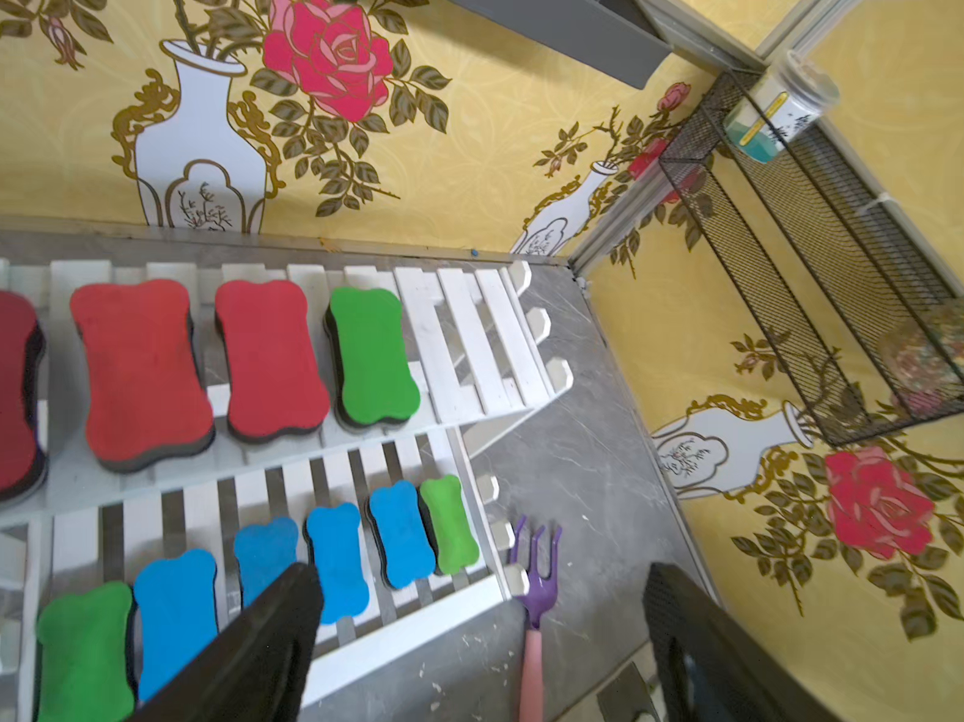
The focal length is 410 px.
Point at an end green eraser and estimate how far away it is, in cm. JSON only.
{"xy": [378, 385], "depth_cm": 20.0}
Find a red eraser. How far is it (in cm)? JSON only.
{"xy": [280, 401], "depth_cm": 17.4}
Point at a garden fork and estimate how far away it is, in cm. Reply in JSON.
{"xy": [544, 586], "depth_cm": 50.1}
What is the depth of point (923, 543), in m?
0.488
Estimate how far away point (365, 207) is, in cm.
59.7
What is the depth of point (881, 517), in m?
0.517
